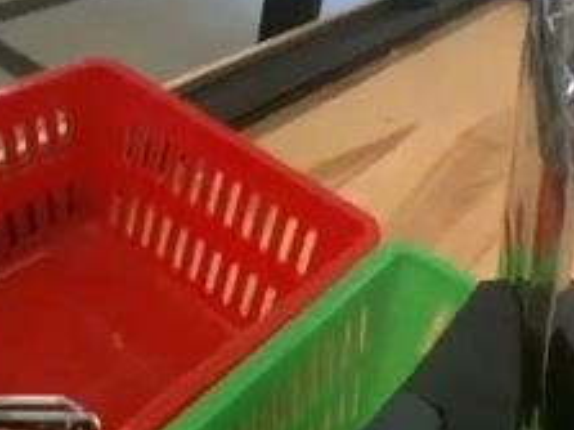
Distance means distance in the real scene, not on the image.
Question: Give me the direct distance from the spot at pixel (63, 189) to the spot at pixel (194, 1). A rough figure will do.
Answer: 217 cm

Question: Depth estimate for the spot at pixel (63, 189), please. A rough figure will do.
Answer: 29 cm

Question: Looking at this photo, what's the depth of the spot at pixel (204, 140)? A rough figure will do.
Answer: 26 cm

